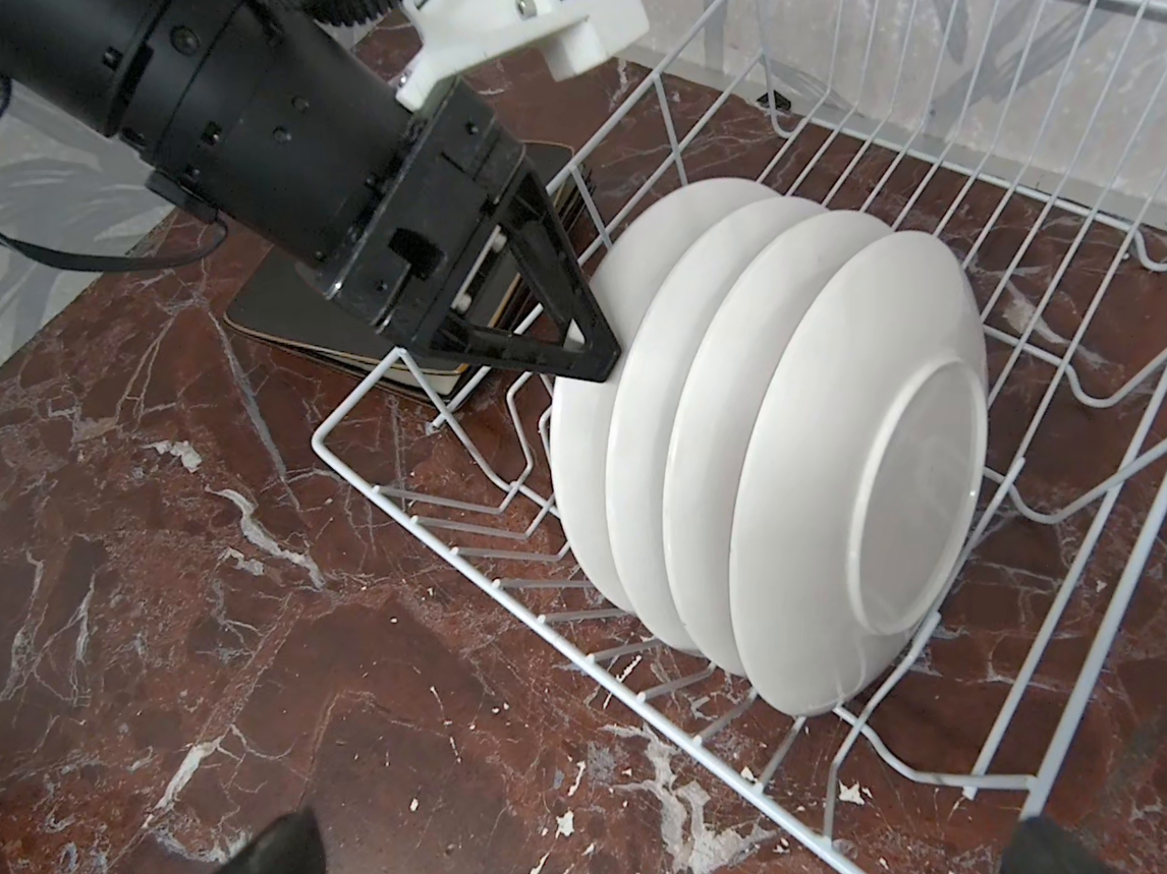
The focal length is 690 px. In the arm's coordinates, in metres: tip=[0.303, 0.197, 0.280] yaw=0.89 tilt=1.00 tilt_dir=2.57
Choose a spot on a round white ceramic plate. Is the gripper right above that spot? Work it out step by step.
Round white ceramic plate: at (864, 455)
Where the gripper would land: (738, 867)
Error right in the picture ≈ 0.059 m
Error up in the picture ≈ 0.119 m
Picture right, in the arm's axes = (cos(yaw), sin(yaw)) = (cos(0.89), sin(0.89)) = (0.629, 0.777)
Picture up, in the arm's axes = (-sin(yaw), cos(yaw)) = (-0.777, 0.629)
Move = error right · picture right + error up · picture up = 0.059 · (0.629, 0.777) + 0.119 · (-0.777, 0.629) = (-0.055, 0.121) m
Goal = tip + move = (0.303, 0.197) + (-0.055, 0.121) = (0.248, 0.318) m
Distance to move = √((-0.055)² + 0.121²) = 0.133 m
Lined up (within 0.02 m)? 0.133 ≥ 0.02, so no
